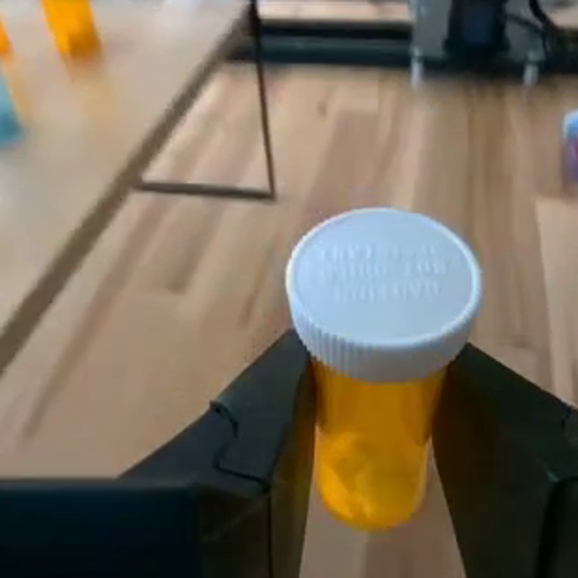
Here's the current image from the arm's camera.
To grasp the white cap at pixel (382, 275), what opening width is needed in millimetres? Answer in a sentence.
I'd estimate 25 millimetres.
